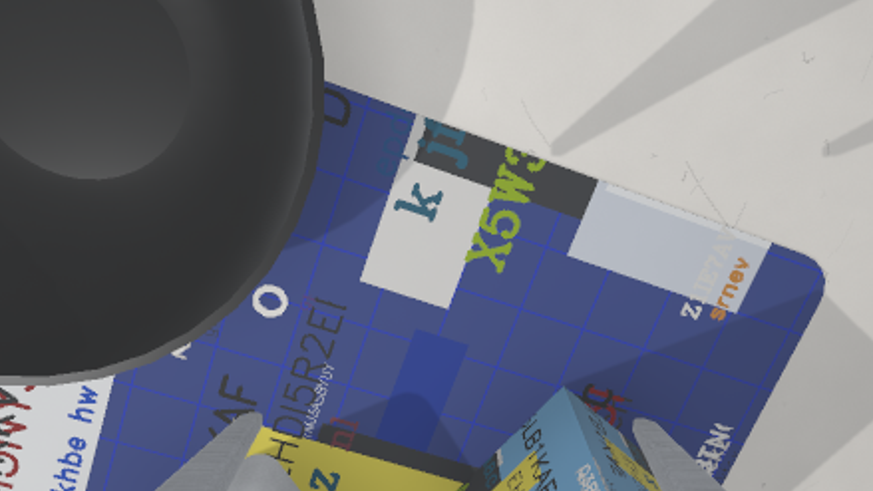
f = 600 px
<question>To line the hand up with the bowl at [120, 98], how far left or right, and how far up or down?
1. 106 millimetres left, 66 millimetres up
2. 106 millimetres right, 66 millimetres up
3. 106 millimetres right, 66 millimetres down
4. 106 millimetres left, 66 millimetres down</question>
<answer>1. 106 millimetres left, 66 millimetres up</answer>
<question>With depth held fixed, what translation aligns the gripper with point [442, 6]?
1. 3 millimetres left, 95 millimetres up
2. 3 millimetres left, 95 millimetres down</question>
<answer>1. 3 millimetres left, 95 millimetres up</answer>
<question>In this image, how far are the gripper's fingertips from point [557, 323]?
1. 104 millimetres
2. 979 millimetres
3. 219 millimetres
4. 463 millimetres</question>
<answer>1. 104 millimetres</answer>
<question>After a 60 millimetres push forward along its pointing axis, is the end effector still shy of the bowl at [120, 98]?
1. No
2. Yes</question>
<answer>2. Yes</answer>
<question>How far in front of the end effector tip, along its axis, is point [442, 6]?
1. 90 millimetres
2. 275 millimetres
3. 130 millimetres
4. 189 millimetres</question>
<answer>1. 90 millimetres</answer>
